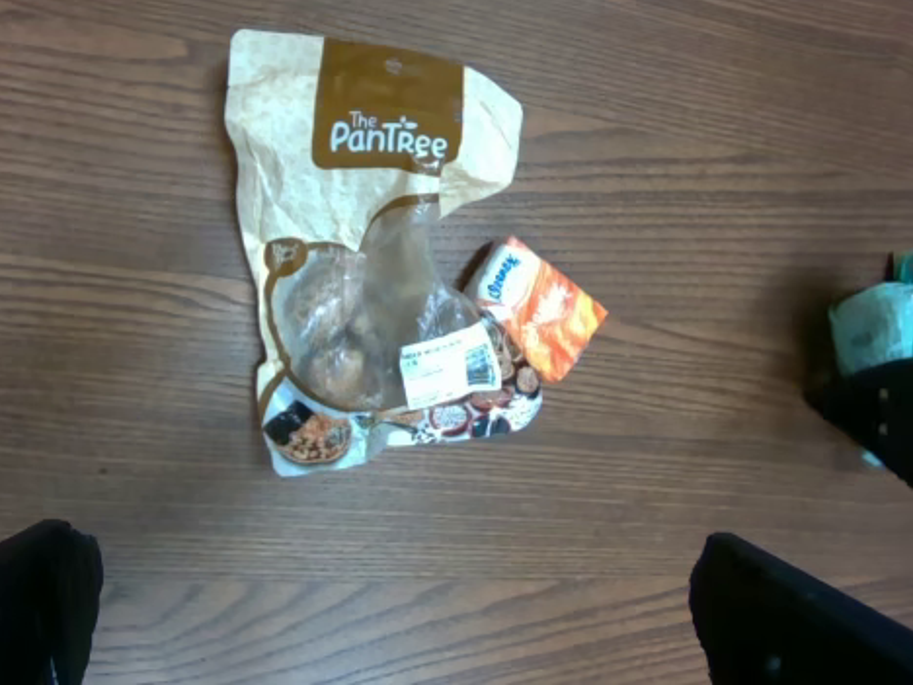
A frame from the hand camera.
Let me know the length of the white barcode label near <449, 365>. In mm, please. 47
will need to grip the white barcode label near <449, 365>, how wide is it
In mm, please. 31
How long would a straight line from the orange packet near <523, 291> to the white barcode label near <449, 365> be? In mm, please. 69
